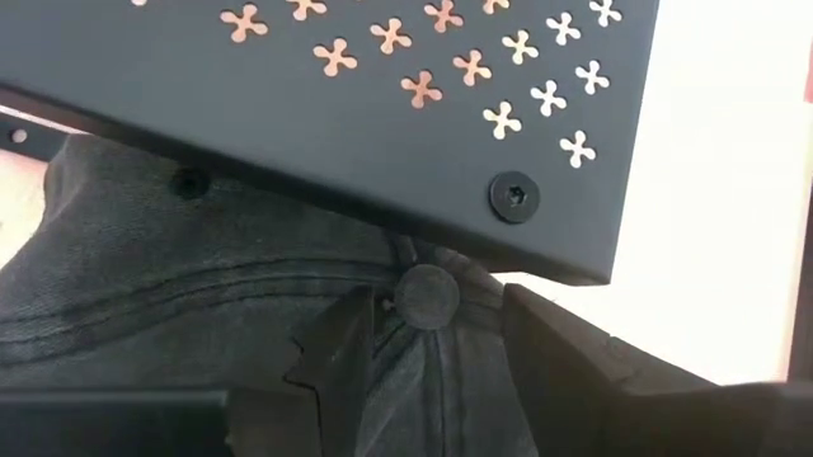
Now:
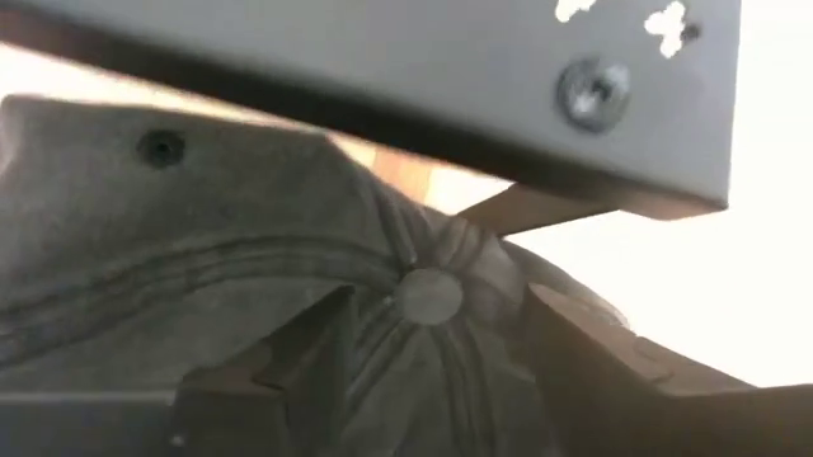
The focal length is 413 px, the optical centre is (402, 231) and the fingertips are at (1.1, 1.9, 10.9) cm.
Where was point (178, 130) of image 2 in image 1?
[204, 168]
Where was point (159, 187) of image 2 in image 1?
[188, 214]
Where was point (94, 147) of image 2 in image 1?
[138, 180]
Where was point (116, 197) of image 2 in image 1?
[154, 221]
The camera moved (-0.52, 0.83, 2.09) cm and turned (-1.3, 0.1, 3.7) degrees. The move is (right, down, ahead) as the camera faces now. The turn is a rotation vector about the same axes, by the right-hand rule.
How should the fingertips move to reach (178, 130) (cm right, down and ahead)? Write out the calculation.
In image 1: (204, 168)
Lens distortion: small
With the camera's turn undone = (204, 168) rotated by (1.3, -0.1, -3.7) degrees = (198, 171)
Disparity in y = 171 - 130 = 41 px
Pixels from centre = 171 - 231 = -60 px
Depth = (focal length · move down - pixels from centre · move ahead) / disparity = (413 · 0.83 - (-60) · 2.09) / 41 = (342.79 - (-125.4)) / 41 = 468.19 / 41 = 11.4 cm
Right of the camera = (x - centre x) · depth / focal length = (178 - 402) · 11.4 / 413 = -6.2 cm
Down from the camera = (y - centre y) · depth / focal length = (130 - 231) · 11.4 / 413 = -2.8 cm
Offset = (right, down, depth) - fingertips = (-6.2, -2.8, 11.4) - (1.1, 1.9, 10.9) = (-7.3, -4.7, 0.5) cm
Between the fingers? no
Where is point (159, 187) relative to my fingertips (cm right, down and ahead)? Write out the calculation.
In image 1: (188, 214)
Lens distortion: small
With the camera's turn undone = (188, 214) rotated by (1.3, -0.1, -3.7) degrees = (186, 218)
Disparity in y = 218 - 187 = 31 px
Pixels from centre = 218 - 231 = -13 px
Depth = (focal length · move down - pixels from centre · move ahead) / disparity = (413 · 0.83 - (-13) · 2.09) / 31 = (342.79 - (-27.17)) / 31 = 369.96 / 31 = 11.9 cm
Right of the camera = (x - centre x) · depth / focal length = (159 - 402) · 11.9 / 413 = -7.0 cm
Down from the camera = (y - centre y) · depth / focal length = (187 - 231) · 11.9 / 413 = -1.3 cm
Offset = (right, down, depth) - fingertips = (-7.0, -1.3, 11.9) - (1.1, 1.9, 10.9) = (-8.1, -3.2, 1.0) cm
Between the fingers? no
